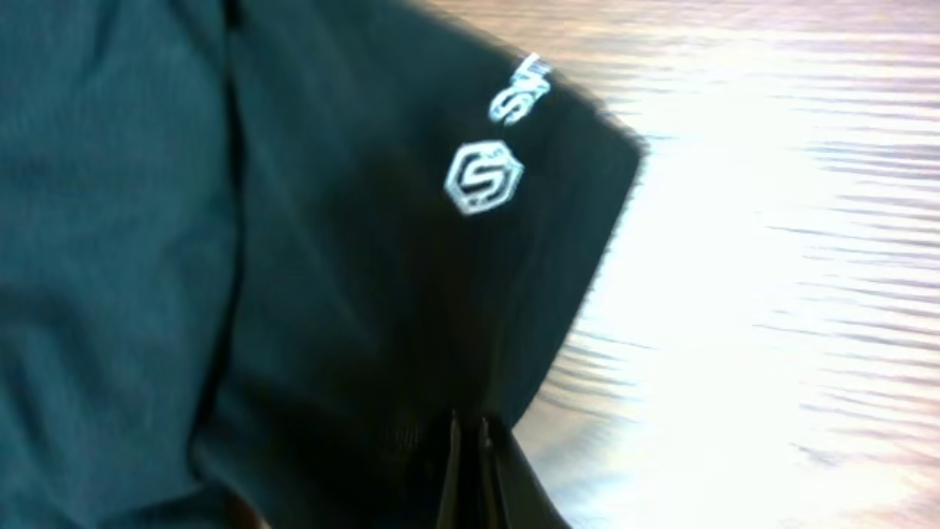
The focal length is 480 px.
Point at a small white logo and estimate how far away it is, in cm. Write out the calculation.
Pixel: (485, 174)
Opposite edges: (451, 197), (511, 154)
Size in pixels = sqrt((511 - 451)**2 + (197 - 154)**2) = 74 px
True size ~ 2.3 cm
Depth = focal length * true size / size in pixels = 480 * 2.3 / 74 = 14.9 cm
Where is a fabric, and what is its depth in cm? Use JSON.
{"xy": [275, 324], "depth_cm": 16.6}
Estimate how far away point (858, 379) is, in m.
0.135
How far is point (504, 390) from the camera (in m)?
0.150
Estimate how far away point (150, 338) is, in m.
0.169
